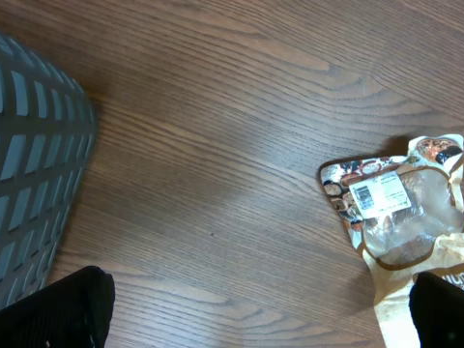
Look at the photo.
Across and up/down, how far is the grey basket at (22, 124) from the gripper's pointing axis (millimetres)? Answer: To center the grey basket at (22, 124) on the tool axis, the gripper moves 124 mm to the left and 25 mm up.
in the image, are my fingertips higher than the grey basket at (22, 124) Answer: No.
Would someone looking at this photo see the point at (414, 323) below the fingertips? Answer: Yes.
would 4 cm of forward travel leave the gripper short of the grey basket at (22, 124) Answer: yes
